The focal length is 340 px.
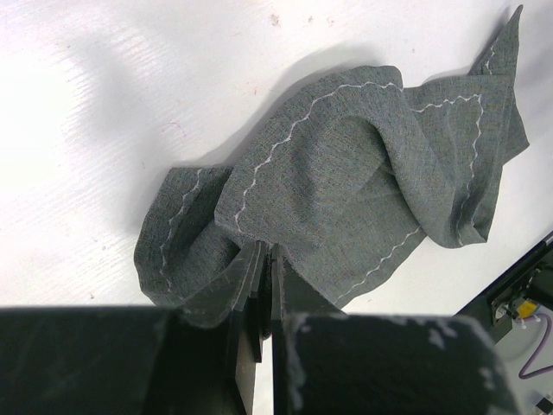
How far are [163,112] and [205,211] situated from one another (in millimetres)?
74

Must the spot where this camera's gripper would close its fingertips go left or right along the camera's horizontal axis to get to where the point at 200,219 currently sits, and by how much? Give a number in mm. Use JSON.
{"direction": "left", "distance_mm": 53}

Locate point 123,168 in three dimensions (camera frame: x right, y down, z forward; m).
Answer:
(-0.108, -0.029, 0.231)

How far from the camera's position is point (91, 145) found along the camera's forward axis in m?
0.218

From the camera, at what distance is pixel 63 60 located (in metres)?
0.197

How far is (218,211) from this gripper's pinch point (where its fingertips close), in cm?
9.5

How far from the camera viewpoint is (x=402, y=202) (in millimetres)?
362

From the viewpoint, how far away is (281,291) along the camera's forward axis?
89mm

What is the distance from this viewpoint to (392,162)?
27.9 centimetres

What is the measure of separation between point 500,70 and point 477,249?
0.234m

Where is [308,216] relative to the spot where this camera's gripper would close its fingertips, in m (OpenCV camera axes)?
(0.027, -0.012, 0.111)

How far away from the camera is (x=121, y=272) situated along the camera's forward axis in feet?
0.841

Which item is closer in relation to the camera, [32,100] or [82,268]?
[32,100]

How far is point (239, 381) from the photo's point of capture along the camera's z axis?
65mm

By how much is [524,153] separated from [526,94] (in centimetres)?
7.7

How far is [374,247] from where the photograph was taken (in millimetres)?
368

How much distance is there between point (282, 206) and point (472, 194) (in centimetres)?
25.1

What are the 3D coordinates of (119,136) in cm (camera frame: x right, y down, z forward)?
(-10.7, -5.0, 22.4)

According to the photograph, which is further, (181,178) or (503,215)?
(503,215)

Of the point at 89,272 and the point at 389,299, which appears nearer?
the point at 89,272

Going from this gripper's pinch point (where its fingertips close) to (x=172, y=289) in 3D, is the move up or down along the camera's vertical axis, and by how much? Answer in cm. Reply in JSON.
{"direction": "down", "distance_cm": 3.8}

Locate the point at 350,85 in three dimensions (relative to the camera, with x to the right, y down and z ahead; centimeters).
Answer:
(4.9, -8.8, 23.8)

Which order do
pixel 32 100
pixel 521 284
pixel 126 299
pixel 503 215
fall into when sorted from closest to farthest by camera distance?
pixel 32 100
pixel 126 299
pixel 503 215
pixel 521 284

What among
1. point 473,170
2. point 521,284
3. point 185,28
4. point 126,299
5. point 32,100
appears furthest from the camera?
point 521,284

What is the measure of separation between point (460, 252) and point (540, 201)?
0.545ft

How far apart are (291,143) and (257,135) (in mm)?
25

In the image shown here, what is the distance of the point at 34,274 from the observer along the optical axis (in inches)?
9.06
